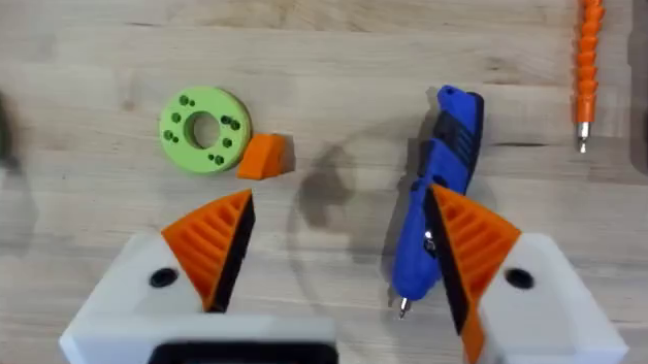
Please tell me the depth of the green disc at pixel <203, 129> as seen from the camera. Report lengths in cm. 39.5
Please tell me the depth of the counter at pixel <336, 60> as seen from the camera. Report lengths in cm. 38.0
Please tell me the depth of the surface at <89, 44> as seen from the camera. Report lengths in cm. 39.9
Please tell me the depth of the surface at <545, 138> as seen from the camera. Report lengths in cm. 37.0
